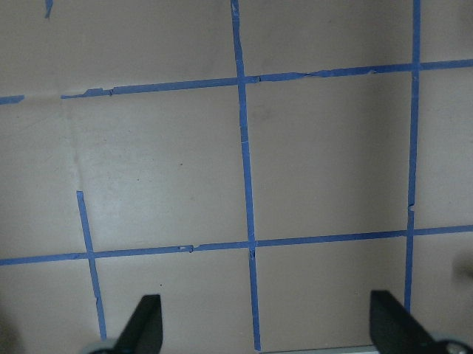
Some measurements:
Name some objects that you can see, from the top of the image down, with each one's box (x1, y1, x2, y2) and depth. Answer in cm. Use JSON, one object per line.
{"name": "blue tape", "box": [404, 0, 421, 311], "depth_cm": 45.0}
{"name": "blue tape", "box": [420, 59, 473, 70], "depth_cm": 46.4}
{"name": "blue tape", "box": [0, 95, 25, 105], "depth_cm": 47.6}
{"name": "blue tape", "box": [76, 191, 106, 340], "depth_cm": 51.6}
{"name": "blue tape", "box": [414, 225, 473, 236], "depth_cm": 51.6}
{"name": "blue tape", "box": [256, 230, 406, 247], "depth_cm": 51.8}
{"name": "blue tape", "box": [94, 241, 250, 258], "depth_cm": 52.3}
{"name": "blue tape", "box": [0, 253, 87, 266], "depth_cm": 52.7}

